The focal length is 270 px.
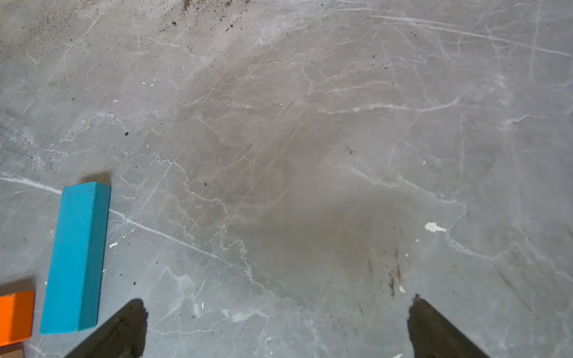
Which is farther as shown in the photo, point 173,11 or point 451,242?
point 173,11

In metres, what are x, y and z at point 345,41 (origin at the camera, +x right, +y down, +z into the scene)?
(0.044, -0.096, 0.196)

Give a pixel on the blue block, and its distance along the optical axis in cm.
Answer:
(77,256), 17.5 cm

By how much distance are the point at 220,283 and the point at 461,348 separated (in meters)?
0.129

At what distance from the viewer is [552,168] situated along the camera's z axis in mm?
154

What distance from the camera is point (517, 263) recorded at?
14.7cm

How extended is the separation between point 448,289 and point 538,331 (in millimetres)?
40

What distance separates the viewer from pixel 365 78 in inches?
7.34

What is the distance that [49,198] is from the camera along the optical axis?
0.690 ft

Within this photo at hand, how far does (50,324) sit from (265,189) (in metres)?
0.160

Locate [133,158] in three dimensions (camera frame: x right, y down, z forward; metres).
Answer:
(-0.122, -0.016, 0.205)

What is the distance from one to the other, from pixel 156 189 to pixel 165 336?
0.091 meters

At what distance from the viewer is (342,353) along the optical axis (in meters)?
0.150

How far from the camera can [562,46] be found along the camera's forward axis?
169mm

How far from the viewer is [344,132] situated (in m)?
0.179

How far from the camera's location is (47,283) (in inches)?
7.59

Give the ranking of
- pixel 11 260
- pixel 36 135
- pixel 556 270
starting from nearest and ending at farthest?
1. pixel 556 270
2. pixel 11 260
3. pixel 36 135

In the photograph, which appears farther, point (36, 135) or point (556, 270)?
point (36, 135)
